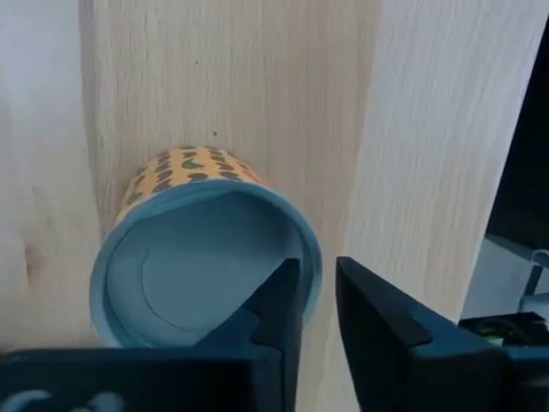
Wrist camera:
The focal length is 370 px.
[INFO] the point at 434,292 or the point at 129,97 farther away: point at 434,292
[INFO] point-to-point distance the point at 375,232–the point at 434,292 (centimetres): 5.8
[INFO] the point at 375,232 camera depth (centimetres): 17.8
